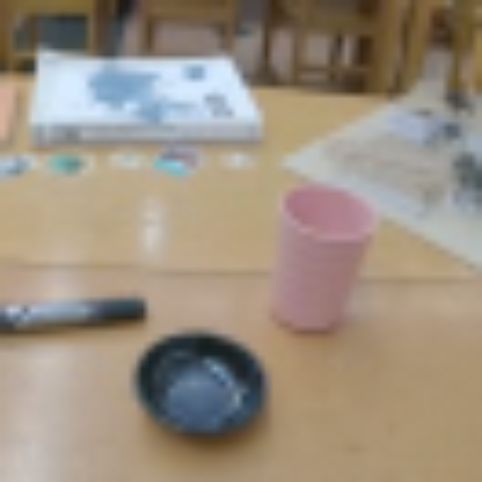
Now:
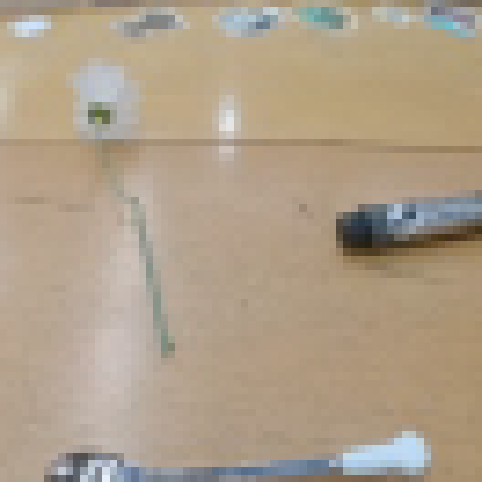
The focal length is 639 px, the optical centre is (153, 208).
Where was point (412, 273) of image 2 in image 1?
[26, 349]
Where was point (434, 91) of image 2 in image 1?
[120, 223]
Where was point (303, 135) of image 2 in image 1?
out of view
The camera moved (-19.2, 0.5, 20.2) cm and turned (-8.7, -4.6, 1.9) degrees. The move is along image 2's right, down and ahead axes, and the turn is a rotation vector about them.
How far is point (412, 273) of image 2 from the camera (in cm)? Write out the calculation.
Match in image 1: (26, 349)
Lens distortion: too large to triangulate
Estimated depth ≈ 30.9 cm
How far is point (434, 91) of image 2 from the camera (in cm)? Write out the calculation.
Match in image 1: (120, 223)
Lens distortion: too large to triangulate
Estimated depth ≈ 43.7 cm
